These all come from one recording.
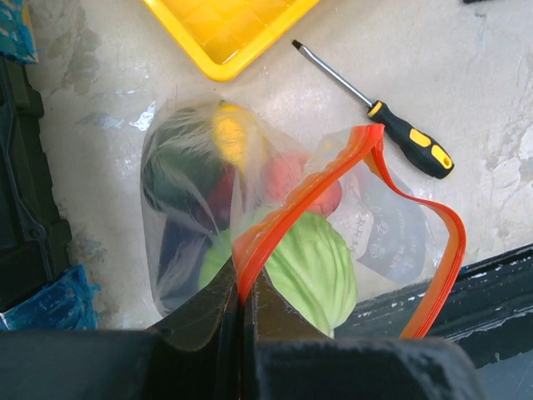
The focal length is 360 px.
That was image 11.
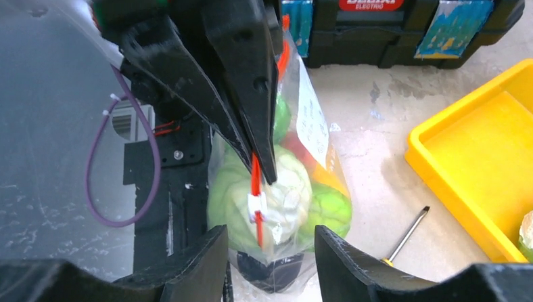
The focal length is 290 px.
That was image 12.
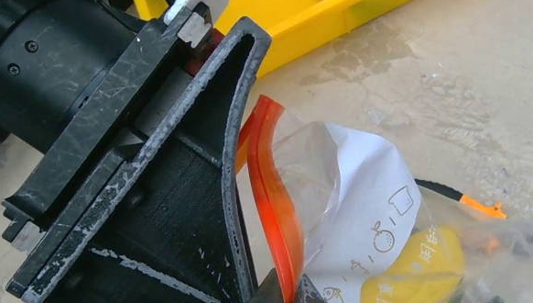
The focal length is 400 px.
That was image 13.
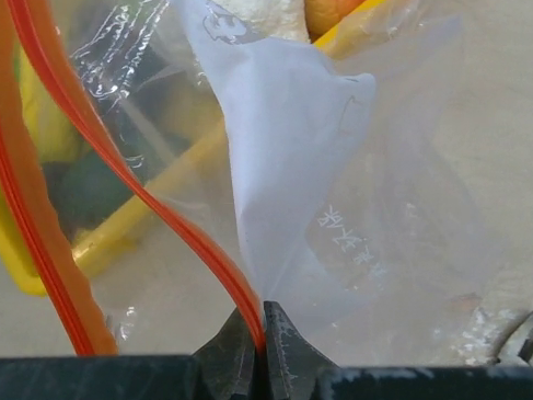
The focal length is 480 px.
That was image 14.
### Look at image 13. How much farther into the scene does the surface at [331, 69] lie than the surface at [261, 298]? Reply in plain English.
It's 0.310 meters deeper.

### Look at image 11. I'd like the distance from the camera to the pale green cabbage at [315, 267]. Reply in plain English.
It's about 0.202 meters away.

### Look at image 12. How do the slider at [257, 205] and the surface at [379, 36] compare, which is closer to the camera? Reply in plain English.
The slider at [257, 205], by the look of it.

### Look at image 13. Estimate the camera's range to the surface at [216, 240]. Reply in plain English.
I'd say 0.127 meters.

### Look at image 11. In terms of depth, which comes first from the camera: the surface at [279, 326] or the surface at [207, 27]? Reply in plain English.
The surface at [279, 326] is nearer.

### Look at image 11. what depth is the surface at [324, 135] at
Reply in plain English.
About 0.356 meters from the camera.

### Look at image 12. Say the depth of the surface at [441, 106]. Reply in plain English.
About 0.459 meters.

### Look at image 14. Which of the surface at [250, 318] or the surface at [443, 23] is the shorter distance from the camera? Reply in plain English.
The surface at [250, 318] is closer to the camera.

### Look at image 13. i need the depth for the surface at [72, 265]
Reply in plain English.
Roughly 0.119 meters from the viewpoint.

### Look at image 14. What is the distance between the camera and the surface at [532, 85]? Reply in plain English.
I'd estimate 0.345 meters.

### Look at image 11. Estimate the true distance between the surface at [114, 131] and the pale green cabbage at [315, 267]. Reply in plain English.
Looks like 0.240 meters.

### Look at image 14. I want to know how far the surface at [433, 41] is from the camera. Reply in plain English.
It's 0.362 meters away.

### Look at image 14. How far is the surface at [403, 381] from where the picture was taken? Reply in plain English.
That's 0.034 meters.

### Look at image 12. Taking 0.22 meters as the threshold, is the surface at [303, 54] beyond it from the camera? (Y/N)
Y

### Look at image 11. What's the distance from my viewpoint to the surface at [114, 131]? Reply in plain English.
Somewhere near 0.336 meters.

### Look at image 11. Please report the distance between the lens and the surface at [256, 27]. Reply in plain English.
I'd estimate 0.333 meters.

